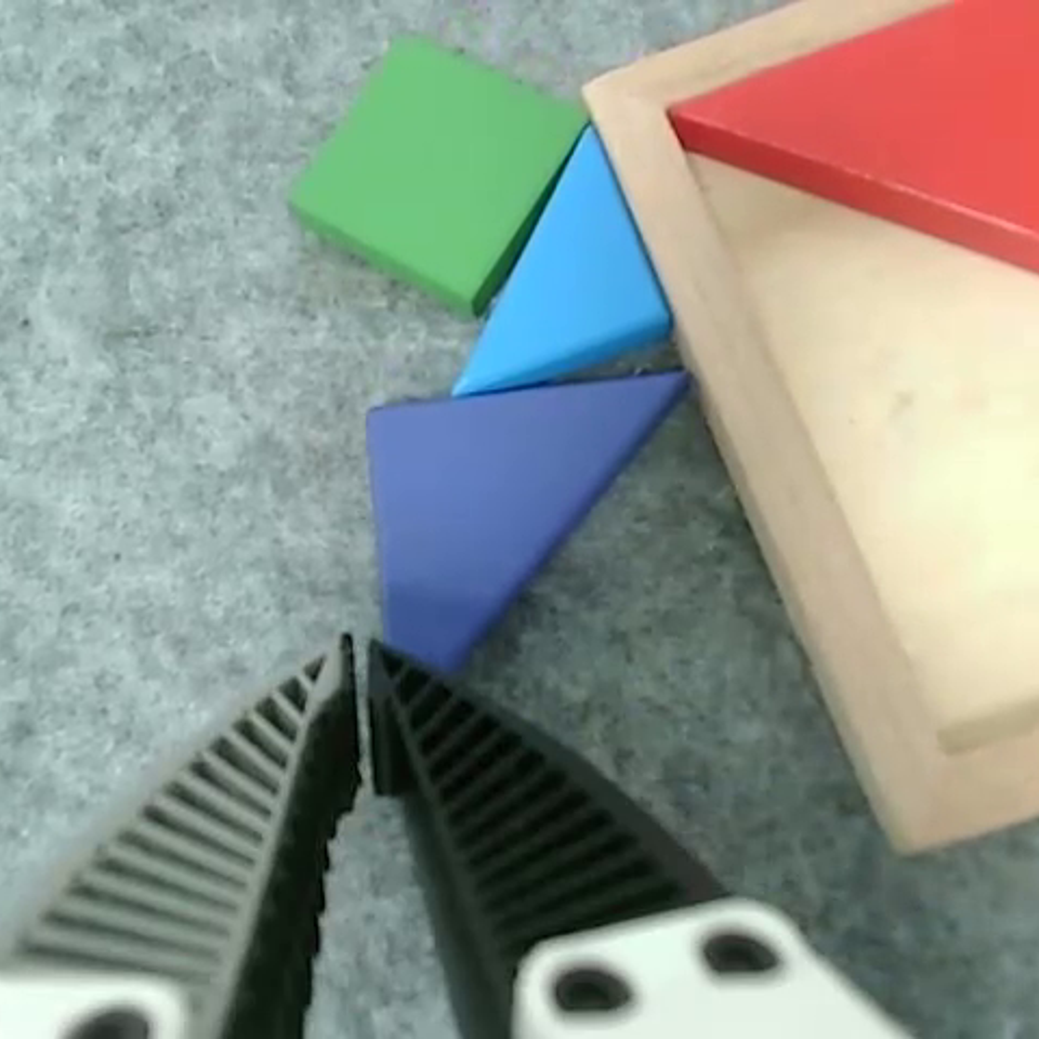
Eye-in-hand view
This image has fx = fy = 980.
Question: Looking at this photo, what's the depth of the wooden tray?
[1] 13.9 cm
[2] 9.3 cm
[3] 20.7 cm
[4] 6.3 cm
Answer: 1

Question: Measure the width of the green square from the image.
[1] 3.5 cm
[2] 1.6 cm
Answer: 1

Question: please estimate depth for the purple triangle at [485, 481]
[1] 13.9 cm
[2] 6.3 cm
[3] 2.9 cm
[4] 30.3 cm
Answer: 1

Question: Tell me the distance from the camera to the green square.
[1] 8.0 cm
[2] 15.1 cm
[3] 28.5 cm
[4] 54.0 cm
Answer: 2

